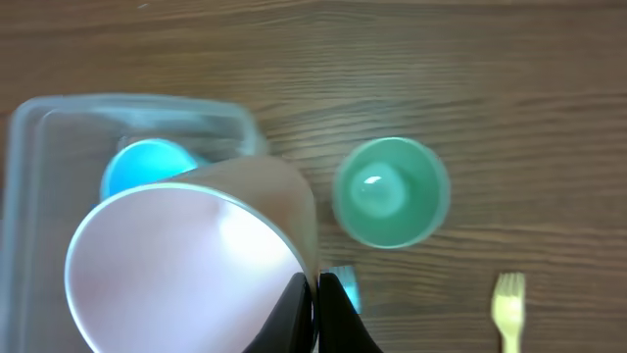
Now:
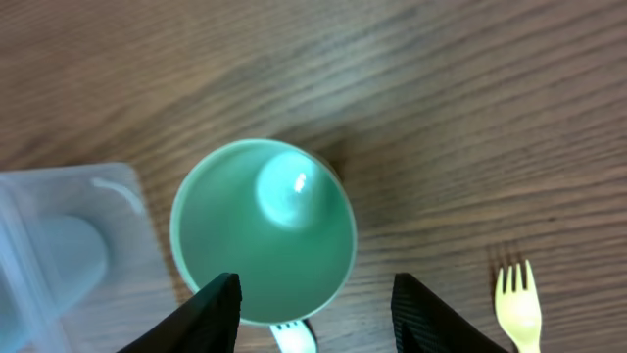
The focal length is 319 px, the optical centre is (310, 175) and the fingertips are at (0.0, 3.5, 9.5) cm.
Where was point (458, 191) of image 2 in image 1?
[485, 218]
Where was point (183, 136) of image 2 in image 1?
[311, 133]
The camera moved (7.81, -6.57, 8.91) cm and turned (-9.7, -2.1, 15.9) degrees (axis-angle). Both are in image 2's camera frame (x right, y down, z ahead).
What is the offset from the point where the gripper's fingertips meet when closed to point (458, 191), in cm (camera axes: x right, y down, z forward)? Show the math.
Same point in image 1: (485, 218)
Lens distortion: small
With the camera's turn undone = (485, 218) rotated by (9.7, 2.1, -15.9) degrees = (499, 112)
Parallax in y = 112 - 191 = -79 px
Pixels from centre = 112 - 175 = -63 px
Depth = (focal length * move down - pixels from centre * move ahead) / parallax = (319 * (-6.57) - (-63) * 8.91) / (-79) = (-2095.83 - (-561.33)) / (-79) = -1534.5 / (-79) = 19.4 cm
Right of the camera = (x - centre x) * depth / focal length = (458 - 310) * 19.4 / 319 = 9.0 cm
Down from the camera = (y - centre y) * depth / focal length = (191 - 175) * 19.4 / 319 = 1.0 cm
Offset = (right, down, depth) - fingertips = (9.0, 1.0, 19.4) - (0.0, 3.5, 9.5) = (9.0, -2.5, 9.9) cm
Between the fingers? no
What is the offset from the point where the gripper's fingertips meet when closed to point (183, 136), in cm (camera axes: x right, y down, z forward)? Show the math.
Same point in image 1: (311, 133)
Lens distortion: small
With the camera's turn undone = (311, 133) rotated by (9.7, 2.1, -15.9) degrees = (303, 77)
Parallax in x = 303 - 183 = 120 px
Pixels from centre = 303 - 310 = -7 px
Depth = (focal length * move right - pixels from centre * move ahead) / parallax = (319 * 7.81 - (-7) * 8.91) / 120 = (2491.39 - (-62.37)) / 120 = 2553.76 / 120 = 21.3 cm
Right of the camera = (x - centre x) * depth / focal length = (183 - 310) * 21.3 / 319 = -8.5 cm
Down from the camera = (y - centre y) * depth / focal length = (136 - 175) * 21.3 / 319 = -2.6 cm
Offset = (right, down, depth) - fingertips = (-8.5, -2.6, 21.3) - (0.0, 3.5, 9.5) = (-8.5, -6.1, 11.8) cm
Between the fingers? no
